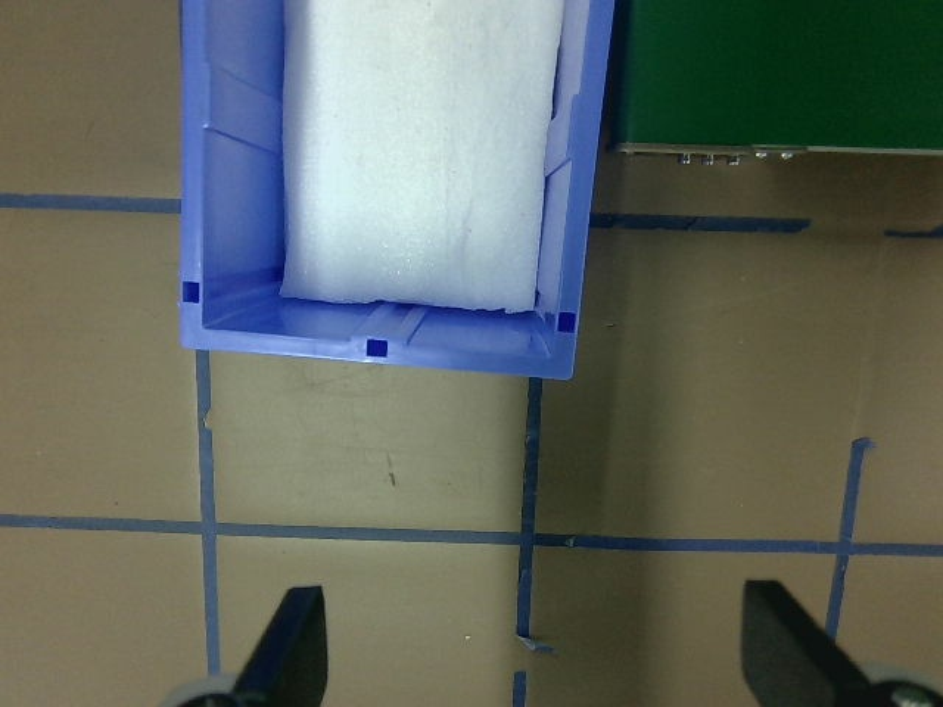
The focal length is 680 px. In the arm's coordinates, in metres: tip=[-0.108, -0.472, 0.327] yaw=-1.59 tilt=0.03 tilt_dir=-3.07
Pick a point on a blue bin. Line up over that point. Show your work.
Blue bin: at (233, 310)
Going straight down, the gripper lands at: (494, 368)
Offset right in the image ≈ -0.147 m
Offset up in the image ≈ 0.054 m
Image right, in the arm's axes = (cos(yaw), sin(yaw)) = (cos(-1.59), sin(-1.59)) = (-0.019, -1.000)
Image up, in the arm's axes = (-sin(yaw), cos(yaw)) = (1.000, -0.019)
Move = offset right × image right + offset up × image up = -0.147 × (-0.019, -1.000) + 0.054 × (1.000, -0.019) = (0.057, 0.146) m
New position = tip + move = (-0.108, -0.472) + (0.057, 0.146) = (-0.051, -0.326) m
Distance to move = √(0.057² + 0.146²) = 0.157 m
Lined up before moving (within 0.02 m)? 0.157 ≥ 0.02, so no
